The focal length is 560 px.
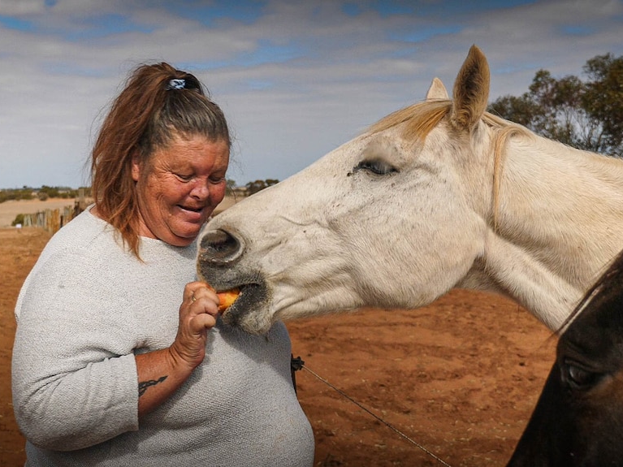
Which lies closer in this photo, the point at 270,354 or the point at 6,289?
the point at 270,354

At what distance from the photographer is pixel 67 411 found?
186 centimetres

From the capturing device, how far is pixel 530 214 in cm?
241

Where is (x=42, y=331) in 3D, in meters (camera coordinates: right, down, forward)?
(-0.90, 0.33, 1.91)

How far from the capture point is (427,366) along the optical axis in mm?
6866

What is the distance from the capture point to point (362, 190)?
2493mm

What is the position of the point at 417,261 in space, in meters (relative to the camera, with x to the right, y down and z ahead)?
(0.47, 0.12, 2.47)

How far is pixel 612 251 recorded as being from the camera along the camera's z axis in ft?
7.62

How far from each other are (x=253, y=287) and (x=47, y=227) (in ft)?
63.2

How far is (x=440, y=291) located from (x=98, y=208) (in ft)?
4.99

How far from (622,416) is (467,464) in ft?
12.8

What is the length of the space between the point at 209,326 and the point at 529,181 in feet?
4.88

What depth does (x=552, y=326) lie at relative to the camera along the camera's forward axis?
8.27ft

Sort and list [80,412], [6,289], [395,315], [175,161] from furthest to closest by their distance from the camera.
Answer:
[6,289] > [395,315] > [175,161] > [80,412]

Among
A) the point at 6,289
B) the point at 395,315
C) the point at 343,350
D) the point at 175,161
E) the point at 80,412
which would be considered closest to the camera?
the point at 80,412

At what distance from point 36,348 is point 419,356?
19.4 ft

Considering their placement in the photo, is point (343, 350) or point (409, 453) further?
point (343, 350)

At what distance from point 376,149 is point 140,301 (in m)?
1.18

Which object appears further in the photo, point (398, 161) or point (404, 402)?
point (404, 402)

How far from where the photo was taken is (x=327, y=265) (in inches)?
98.9

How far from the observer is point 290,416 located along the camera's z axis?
2388 millimetres

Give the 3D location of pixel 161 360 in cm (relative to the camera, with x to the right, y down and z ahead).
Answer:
(-53, 44, 197)

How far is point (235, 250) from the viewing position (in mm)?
2346
